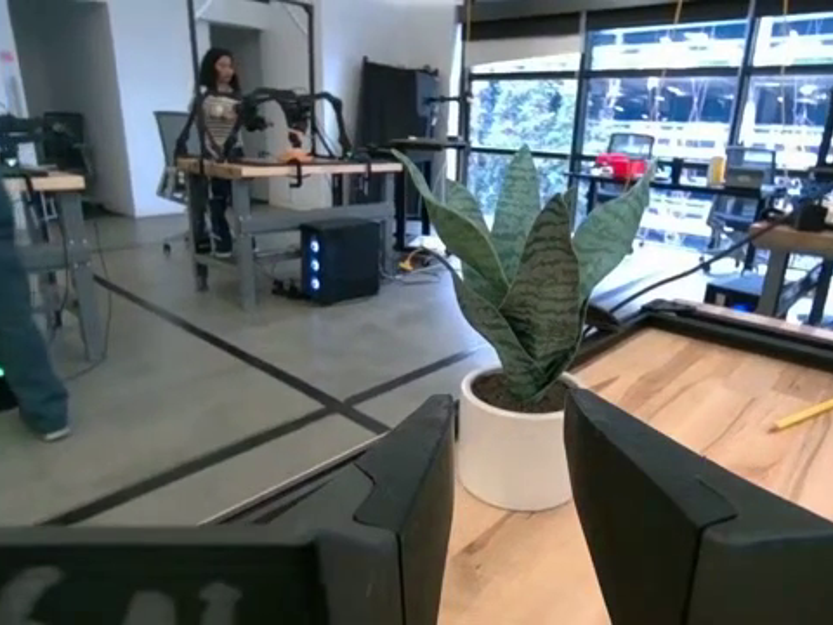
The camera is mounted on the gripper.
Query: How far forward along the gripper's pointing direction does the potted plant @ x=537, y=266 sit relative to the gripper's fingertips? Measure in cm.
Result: 21.8 cm
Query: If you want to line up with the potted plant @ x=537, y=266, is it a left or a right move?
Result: right
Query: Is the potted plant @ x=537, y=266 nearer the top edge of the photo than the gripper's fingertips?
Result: yes
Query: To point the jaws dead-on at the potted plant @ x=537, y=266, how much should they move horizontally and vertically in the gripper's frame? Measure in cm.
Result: 3.6 cm to the right and 2.7 cm down
